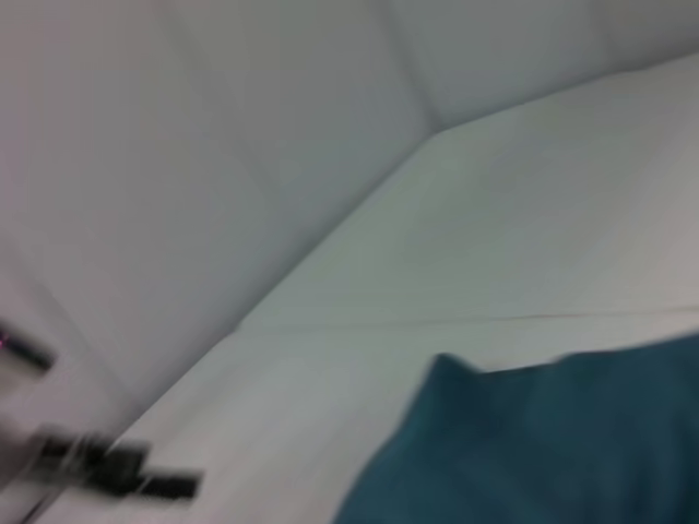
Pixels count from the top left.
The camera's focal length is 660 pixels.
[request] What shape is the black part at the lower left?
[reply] It is long and narrow, with a blocky, stepped outline.
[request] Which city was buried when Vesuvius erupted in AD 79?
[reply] Pompeii
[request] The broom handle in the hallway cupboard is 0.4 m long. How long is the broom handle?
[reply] The broom handle is 0.4 m long.
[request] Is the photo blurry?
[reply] Yes, the photo is blurry.
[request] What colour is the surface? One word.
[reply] White
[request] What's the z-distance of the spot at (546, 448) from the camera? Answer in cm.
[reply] 44.8 cm
